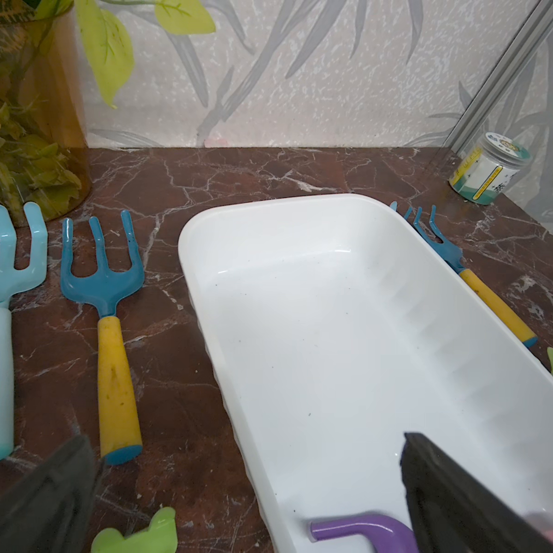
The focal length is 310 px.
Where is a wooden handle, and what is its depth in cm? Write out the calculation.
Location: (117, 406)
Edge pixels: (114, 316), (122, 462)
Size in pixels = sqrt((122 - 114)**2 + (462 - 316)**2) = 146 px
Physical size ~ 10.1 cm
Depth = focal length * physical size / size in pixels = 310 * 10.1 / 146 = 21.4 cm
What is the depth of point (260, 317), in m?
0.302
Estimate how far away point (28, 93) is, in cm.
26.1
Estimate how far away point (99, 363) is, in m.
0.231
